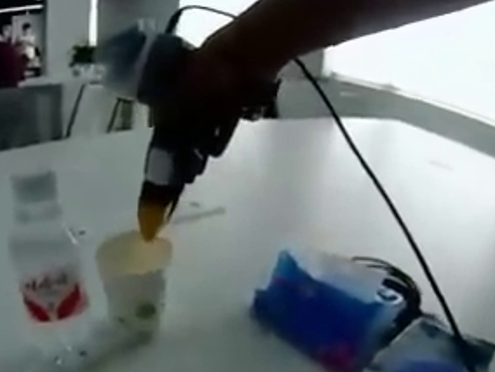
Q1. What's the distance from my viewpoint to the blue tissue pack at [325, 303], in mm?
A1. 348mm.

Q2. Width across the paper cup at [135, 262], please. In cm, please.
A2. 5.7cm.

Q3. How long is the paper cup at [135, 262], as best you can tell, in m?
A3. 0.089m.

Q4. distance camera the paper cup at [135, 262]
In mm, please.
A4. 320mm.

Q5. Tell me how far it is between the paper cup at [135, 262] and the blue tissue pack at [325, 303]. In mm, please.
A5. 183mm.

